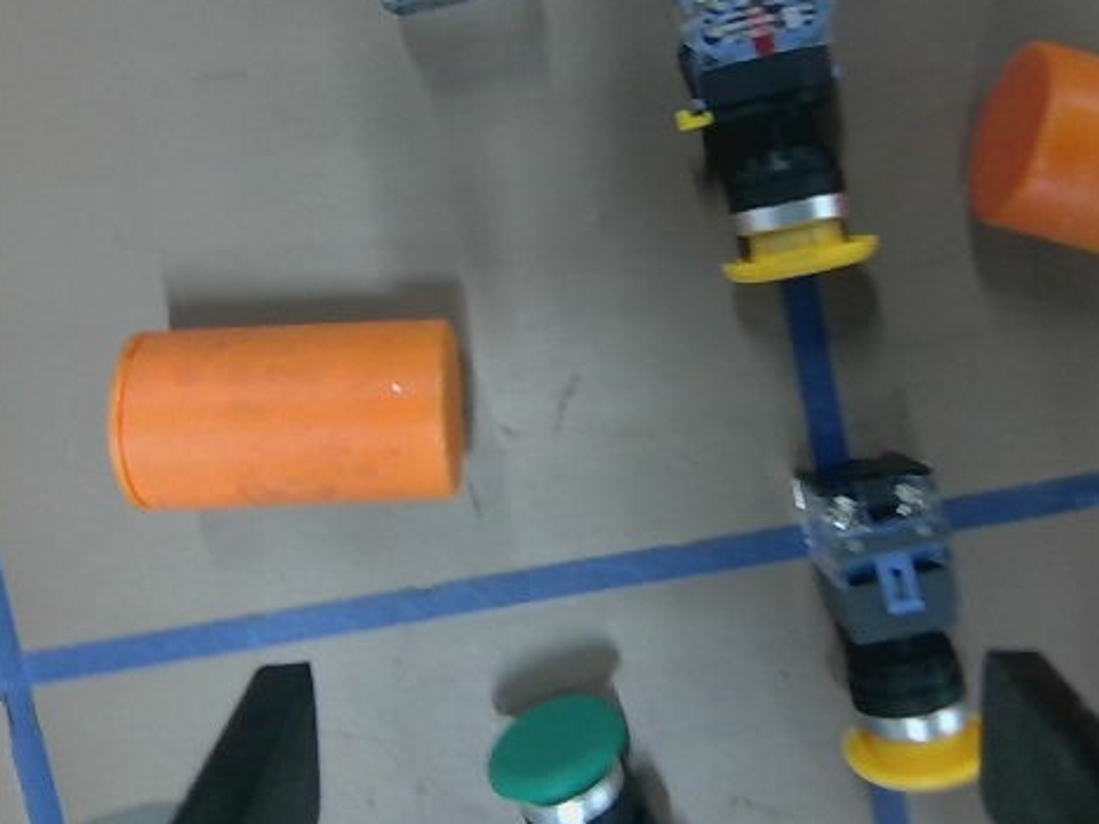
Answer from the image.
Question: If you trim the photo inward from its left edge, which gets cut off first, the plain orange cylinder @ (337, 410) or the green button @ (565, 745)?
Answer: The plain orange cylinder

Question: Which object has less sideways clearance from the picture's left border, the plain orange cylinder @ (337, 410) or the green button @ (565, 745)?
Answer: The plain orange cylinder

